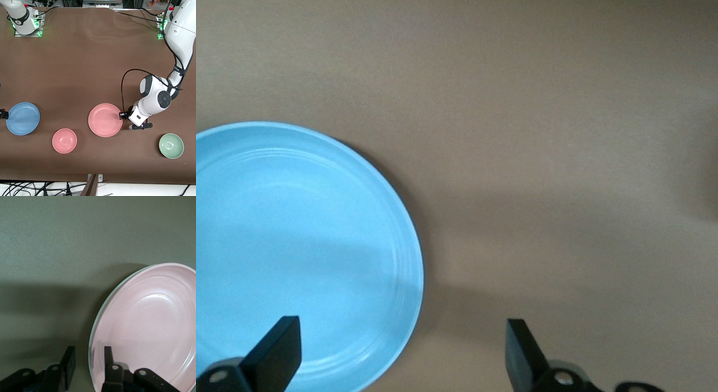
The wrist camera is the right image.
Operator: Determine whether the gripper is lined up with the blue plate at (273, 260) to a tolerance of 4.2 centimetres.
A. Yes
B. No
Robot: B
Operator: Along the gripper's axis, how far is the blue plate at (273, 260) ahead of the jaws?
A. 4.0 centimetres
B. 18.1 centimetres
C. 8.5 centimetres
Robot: C
